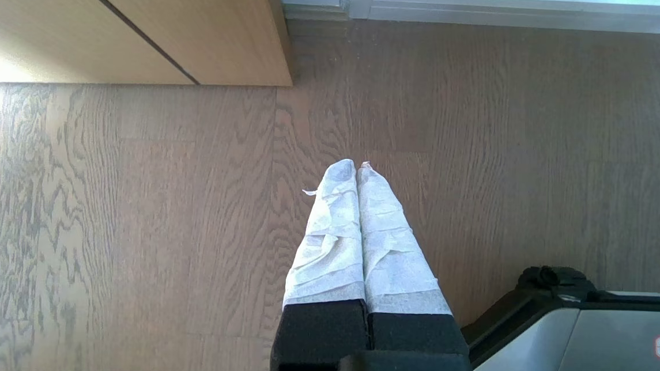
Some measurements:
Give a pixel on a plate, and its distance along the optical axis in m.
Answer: Not found.
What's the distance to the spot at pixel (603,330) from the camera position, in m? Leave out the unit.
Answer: 0.382
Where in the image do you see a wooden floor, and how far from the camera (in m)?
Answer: (120,222), 0.631 m
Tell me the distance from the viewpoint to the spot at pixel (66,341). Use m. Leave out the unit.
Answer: 0.635
